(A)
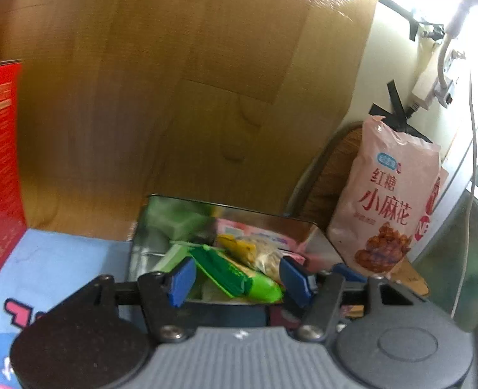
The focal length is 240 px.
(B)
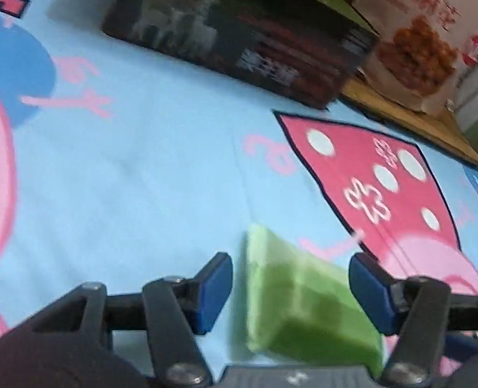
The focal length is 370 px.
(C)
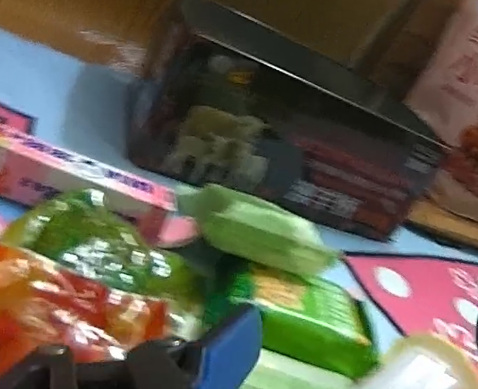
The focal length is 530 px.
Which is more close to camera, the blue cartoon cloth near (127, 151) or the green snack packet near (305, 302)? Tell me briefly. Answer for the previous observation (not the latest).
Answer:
The green snack packet is in front.
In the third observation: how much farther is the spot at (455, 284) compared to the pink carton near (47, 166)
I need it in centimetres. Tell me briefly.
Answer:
14 centimeters, approximately.
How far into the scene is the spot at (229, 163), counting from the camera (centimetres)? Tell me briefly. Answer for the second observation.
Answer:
Close to 21 centimeters.
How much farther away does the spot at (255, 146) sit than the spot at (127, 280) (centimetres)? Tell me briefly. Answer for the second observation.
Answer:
I'd say 9 centimeters.
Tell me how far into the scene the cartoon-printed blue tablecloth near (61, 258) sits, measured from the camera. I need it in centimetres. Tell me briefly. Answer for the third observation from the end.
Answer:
About 19 centimeters from the camera.
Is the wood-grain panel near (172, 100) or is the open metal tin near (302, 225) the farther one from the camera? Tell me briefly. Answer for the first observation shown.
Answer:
That would be the open metal tin.
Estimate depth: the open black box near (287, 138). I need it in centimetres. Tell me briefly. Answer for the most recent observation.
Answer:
Roughly 30 centimeters from the viewpoint.
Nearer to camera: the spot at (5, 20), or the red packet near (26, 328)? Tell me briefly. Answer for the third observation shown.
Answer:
Should be the red packet near (26, 328).
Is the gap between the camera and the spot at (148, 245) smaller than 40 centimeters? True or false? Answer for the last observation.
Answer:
True.
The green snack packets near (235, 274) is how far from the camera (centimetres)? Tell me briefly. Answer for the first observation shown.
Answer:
Its depth is about 17 centimeters.
